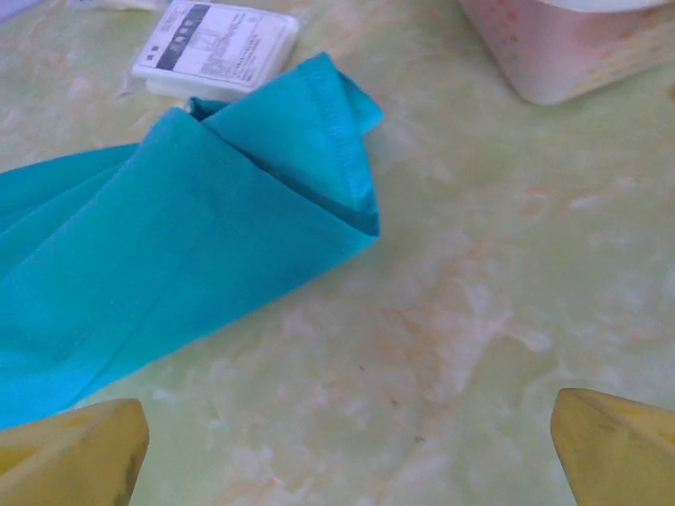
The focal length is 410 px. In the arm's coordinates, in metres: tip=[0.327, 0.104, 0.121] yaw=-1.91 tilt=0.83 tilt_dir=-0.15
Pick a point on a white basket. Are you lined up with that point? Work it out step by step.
White basket: pixel (559, 53)
Spot straight below the gripper: (395, 415)
Error right in the image ~ 0.088 m
Error up in the image ~ 0.145 m
Image right, in the arm's axes = (cos(yaw), sin(yaw)) = (cos(-1.91), sin(-1.91)) = (-0.333, -0.943)
Image up, in the arm's axes = (-sin(yaw), cos(yaw)) = (0.943, -0.333)
Move = error right * image right + error up * image up = 0.088 * (-0.333, -0.943) + 0.145 * (0.943, -0.333) = (0.107, -0.131) m
Target = tip + move = (0.327, 0.104) + (0.107, -0.131) = (0.434, -0.027) m
Length of the move = sqrt(0.107**2 + (-0.131)**2) = 0.169 m
Lined up (within 0.02 m)? 0.169 >= 0.02, so no
